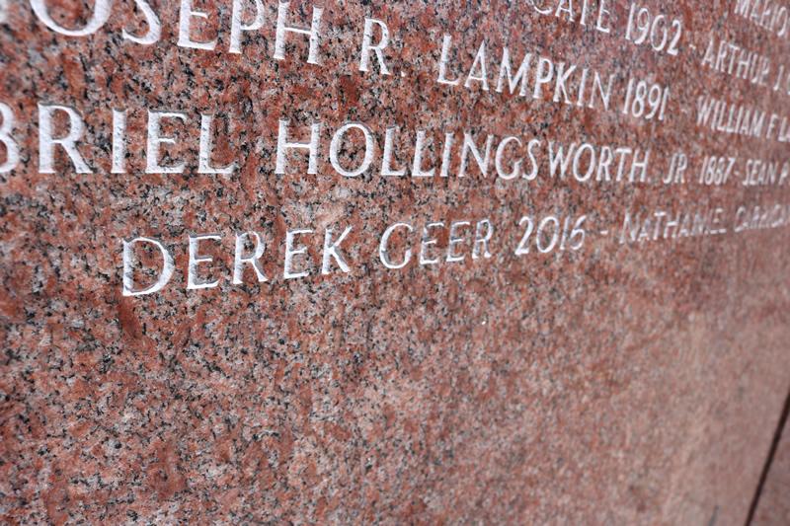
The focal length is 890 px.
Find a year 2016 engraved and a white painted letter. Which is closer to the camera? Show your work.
Year 2016 engraved: at (551, 234), depth ~ 50.7 cm
White painted letter: at (63, 141), depth ~ 32.5 cm
Comparison: 32.5 < 50.7
Closer to the camera: white painted letter
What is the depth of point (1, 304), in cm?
32.4
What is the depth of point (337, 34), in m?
0.38
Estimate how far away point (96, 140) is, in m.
0.33
